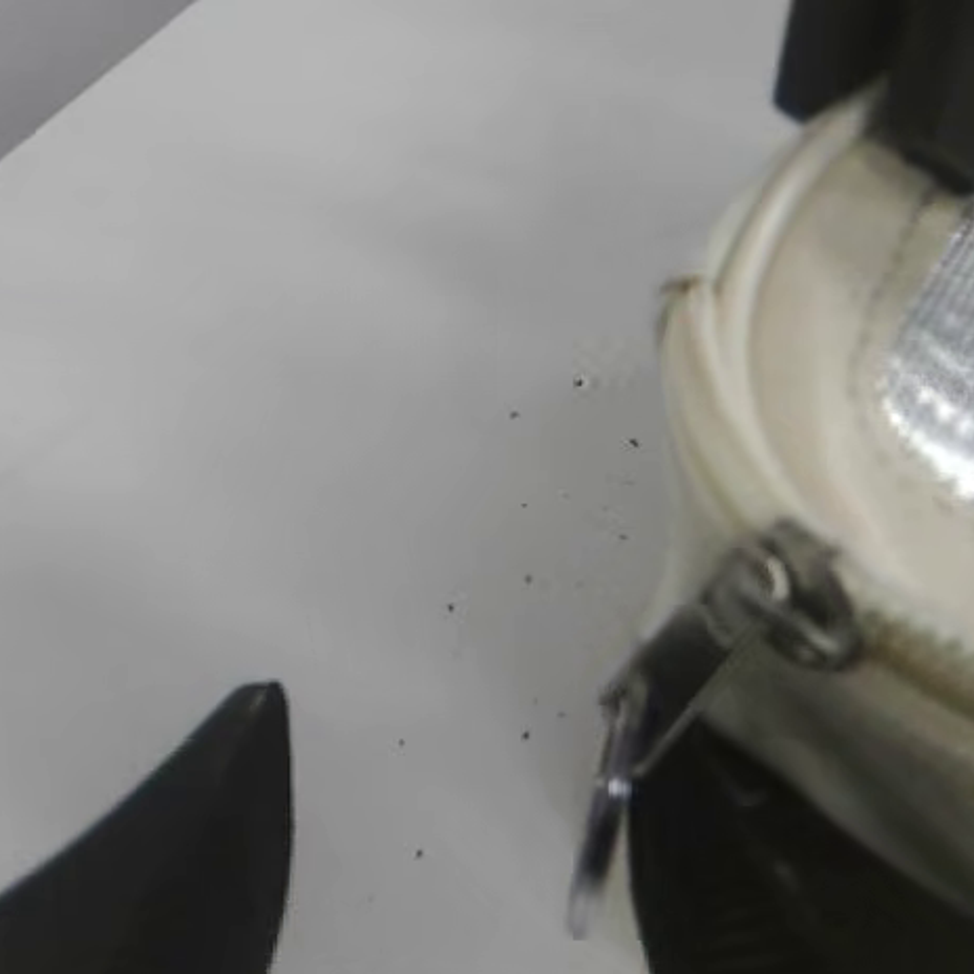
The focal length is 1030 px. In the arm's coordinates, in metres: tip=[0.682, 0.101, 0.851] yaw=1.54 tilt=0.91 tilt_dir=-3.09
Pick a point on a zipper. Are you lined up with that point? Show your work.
Zipper: at (943, 660)
Going straight down, the gripper lands at: (496, 880)
Error right in the picture ≈ 0.039 m
Error up in the picture ≈ -0.006 m (measured parallel to the ground, though from here the point appears above the landing spot)
Picture right, in the arm's axes = (cos(yaw), sin(yaw)) = (cos(1.54), sin(1.54)) = (0.031, 1.000)
Picture up, in the arm's axes = (-sin(yaw), cos(yaw)) = (-1.000, 0.031)
Move = error right × picture right + error up × picture up = 0.039 × (0.031, 1.000) + (-0.006) × (-1.000, 0.031) = (0.007, 0.039) m
Goal = tip + move = (0.682, 0.101) + (0.007, 0.039) = (0.689, 0.140) m
Distance to move = √(0.007² + 0.039²) = 0.040 m
Lined up (within 0.02 m)? 0.040 ≥ 0.02, so no
